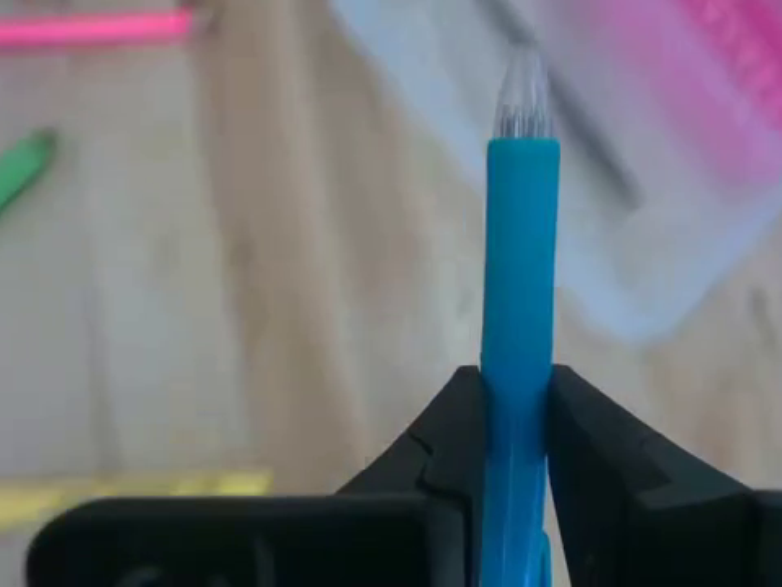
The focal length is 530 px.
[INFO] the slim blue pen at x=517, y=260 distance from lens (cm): 9.2
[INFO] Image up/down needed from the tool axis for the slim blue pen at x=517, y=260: up
